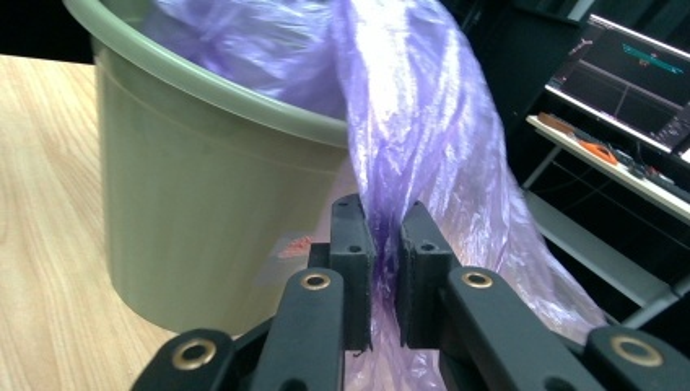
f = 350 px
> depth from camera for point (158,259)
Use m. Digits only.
0.21
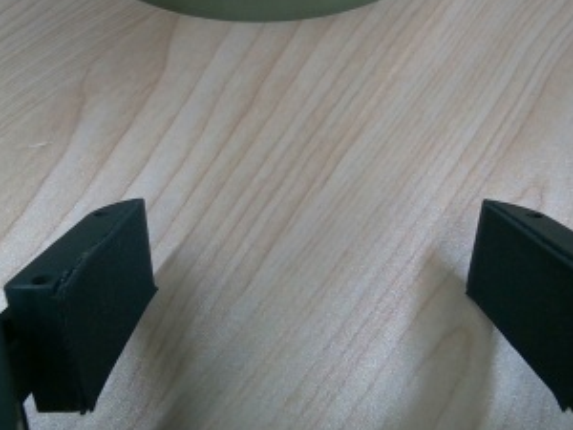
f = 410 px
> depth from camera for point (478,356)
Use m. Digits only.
0.09
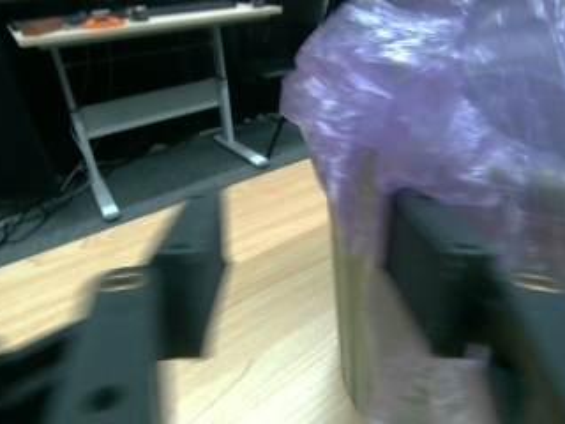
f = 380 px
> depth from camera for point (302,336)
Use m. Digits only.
0.30
